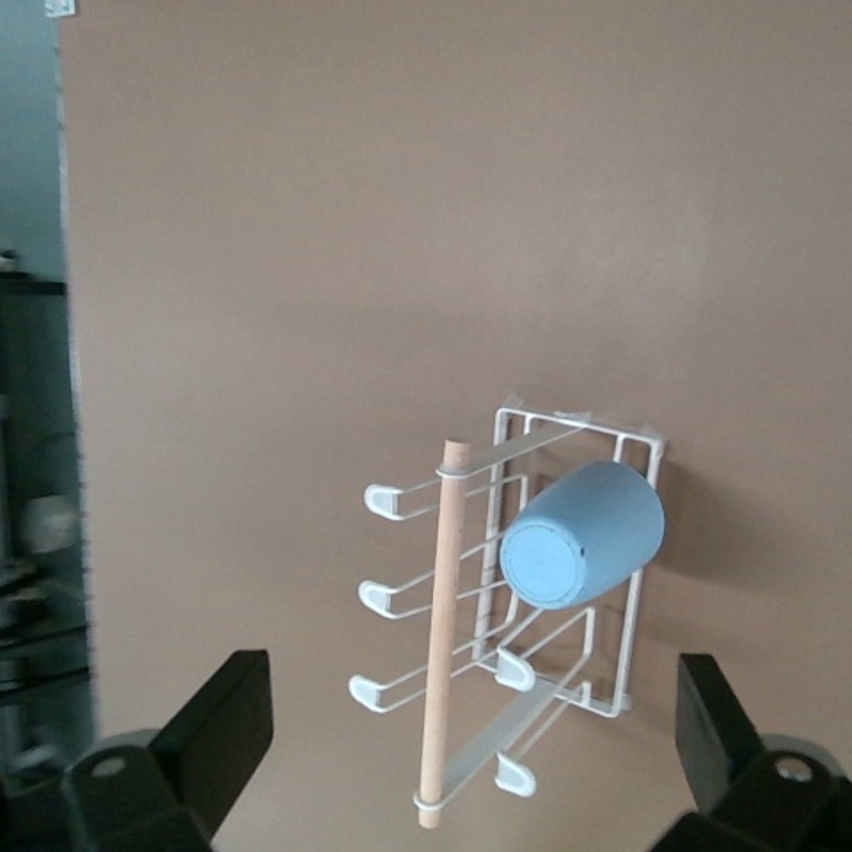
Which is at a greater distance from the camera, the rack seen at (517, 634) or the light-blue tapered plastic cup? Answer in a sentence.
Seen from the camera, of the rack seen at (517, 634) and the light-blue tapered plastic cup the further one is the rack.
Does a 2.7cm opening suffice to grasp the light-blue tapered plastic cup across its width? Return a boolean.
false
